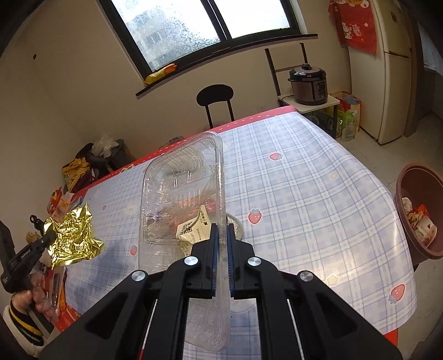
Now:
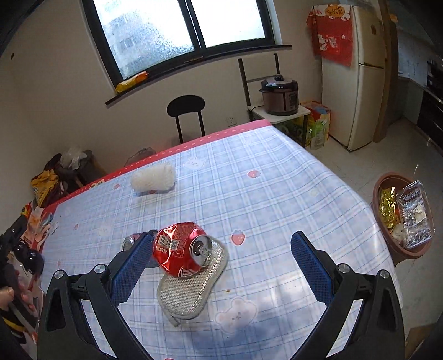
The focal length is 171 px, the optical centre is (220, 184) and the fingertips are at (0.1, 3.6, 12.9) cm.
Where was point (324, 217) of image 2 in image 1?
[342, 200]
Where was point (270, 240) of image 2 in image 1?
[286, 220]
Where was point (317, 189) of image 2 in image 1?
[337, 172]
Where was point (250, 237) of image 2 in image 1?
[266, 216]
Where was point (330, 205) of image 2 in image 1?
[349, 188]
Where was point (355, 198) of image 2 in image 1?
[375, 182]
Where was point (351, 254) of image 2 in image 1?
[367, 242]
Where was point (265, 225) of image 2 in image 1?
[283, 205]
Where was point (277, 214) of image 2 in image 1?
[296, 195]
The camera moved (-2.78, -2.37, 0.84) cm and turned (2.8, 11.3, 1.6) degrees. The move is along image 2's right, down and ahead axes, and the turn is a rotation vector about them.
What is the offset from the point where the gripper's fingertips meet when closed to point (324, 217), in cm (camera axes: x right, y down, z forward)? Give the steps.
In image 1: (342, 200)
Lens distortion: too large to triangulate
Depth ≈ 26.3 cm
Right of the camera ≈ 18.8 cm
Down from the camera ≈ 5.9 cm
From the fingertips = (right, down, depth) - fingertips = (18.8, 5.9, 26.3) - (0.1, 3.6, 12.9) = (18.7, 2.3, 13.4) cm
Between the fingers? no
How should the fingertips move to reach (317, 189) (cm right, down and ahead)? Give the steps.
In image 1: (337, 172)
Lens distortion: too large to triangulate
Depth ≈ 29.9 cm
Right of the camera ≈ 19.3 cm
Down from the camera ≈ 1.0 cm
From the fingertips = (right, down, depth) - fingertips = (19.3, 1.0, 29.9) - (0.1, 3.6, 12.9) = (19.2, -2.6, 17.0) cm
Between the fingers? no
